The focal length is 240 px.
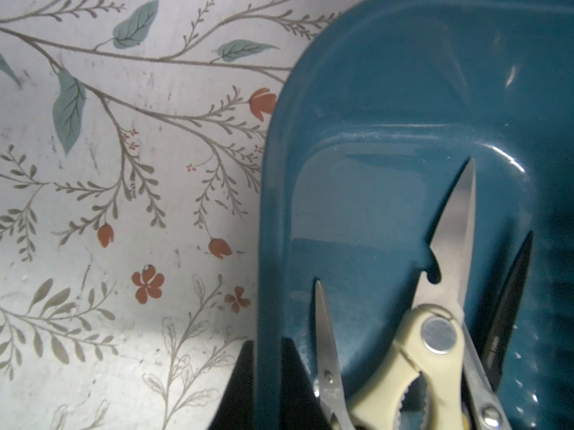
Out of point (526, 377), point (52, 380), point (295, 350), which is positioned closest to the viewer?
point (295, 350)

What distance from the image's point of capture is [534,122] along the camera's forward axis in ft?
0.381

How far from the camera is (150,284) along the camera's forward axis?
11.5 centimetres

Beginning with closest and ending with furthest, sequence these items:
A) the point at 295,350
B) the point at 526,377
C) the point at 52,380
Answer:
the point at 295,350
the point at 52,380
the point at 526,377

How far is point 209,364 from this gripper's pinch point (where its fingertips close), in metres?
0.043

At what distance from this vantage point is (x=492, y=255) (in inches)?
5.13

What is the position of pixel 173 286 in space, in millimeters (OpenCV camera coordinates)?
(-58, 34, 117)

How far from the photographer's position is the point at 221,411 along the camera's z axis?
0.060 m

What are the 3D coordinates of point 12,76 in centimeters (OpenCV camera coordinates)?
(-13.8, -6.5, 10.8)

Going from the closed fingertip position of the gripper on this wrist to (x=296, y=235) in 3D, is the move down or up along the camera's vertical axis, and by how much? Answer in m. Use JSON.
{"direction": "up", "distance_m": 0.041}

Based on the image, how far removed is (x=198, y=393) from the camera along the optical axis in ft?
0.383

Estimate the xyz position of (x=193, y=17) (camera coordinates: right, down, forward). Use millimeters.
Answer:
(-50, -98, 123)

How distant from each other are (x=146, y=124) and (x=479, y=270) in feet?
0.593

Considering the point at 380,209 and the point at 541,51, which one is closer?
the point at 541,51

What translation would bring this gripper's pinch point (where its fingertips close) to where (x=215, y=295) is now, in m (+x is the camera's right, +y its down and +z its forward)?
(-0.028, -0.012, 0.025)

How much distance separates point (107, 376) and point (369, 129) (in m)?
0.171

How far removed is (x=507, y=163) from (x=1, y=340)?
0.852 feet

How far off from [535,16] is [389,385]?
135mm

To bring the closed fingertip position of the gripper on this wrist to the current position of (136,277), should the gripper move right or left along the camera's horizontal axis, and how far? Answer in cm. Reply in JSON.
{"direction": "left", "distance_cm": 6.7}

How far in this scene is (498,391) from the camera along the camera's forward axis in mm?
129

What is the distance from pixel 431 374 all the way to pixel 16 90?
23.5 centimetres

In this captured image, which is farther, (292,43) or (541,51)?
(292,43)

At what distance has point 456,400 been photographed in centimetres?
11.4

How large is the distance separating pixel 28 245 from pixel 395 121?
0.613ft

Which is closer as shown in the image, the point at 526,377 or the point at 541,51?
the point at 541,51

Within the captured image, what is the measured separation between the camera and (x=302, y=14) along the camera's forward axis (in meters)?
0.131

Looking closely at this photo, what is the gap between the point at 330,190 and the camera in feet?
0.395
